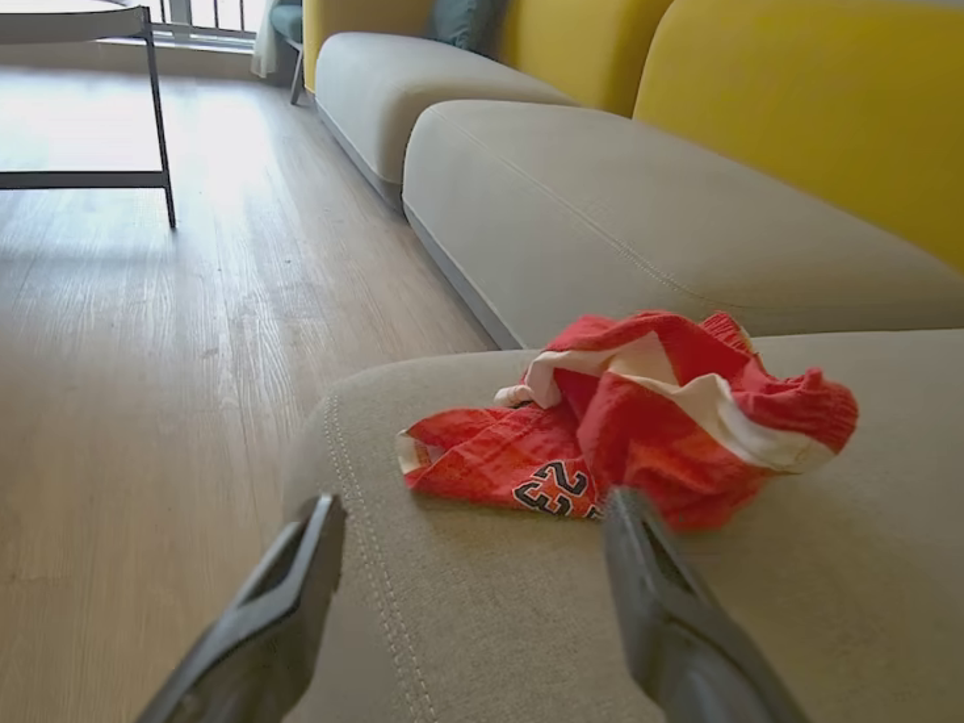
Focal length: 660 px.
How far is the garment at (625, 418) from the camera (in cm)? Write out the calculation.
Actual span: about 21.0 cm
Edge pixels: (435, 414), (856, 425)
Apparent span = sqrt((856 - 435)^2 + (425 - 414)^2) = 421 px
Depth = focal length * actual span / apparent span = 660 * 21.0 / 421 = 32.9 cm
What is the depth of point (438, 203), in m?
1.368
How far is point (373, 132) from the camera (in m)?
1.757
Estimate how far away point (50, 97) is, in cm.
248.2
